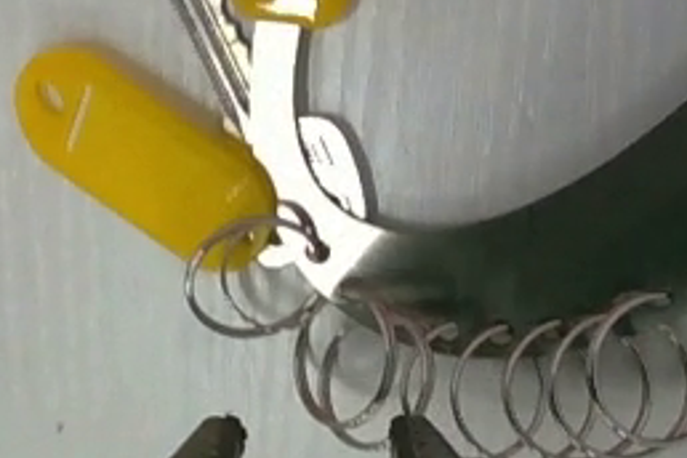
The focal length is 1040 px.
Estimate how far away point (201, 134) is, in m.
0.164
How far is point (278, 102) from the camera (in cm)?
16.0
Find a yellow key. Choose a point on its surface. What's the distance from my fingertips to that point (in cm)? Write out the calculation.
Where the fingertips would meet: at (317, 435), depth: about 14.9 cm
Yellow key: at (179, 179), depth: about 16.7 cm
Ahead = object depth - fingertip depth = 16.7 - 14.9 = 1.8 cm
Right of the fingertips: about -2.2 cm
Down from the fingertips: about -3.9 cm
Total distance = sqrt(ahead^2 + right^2 + down^2) = sqrt(1.8^2 + (-2.2)^2 + (-3.9)^2) = 4.8 cm
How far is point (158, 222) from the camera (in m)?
0.171
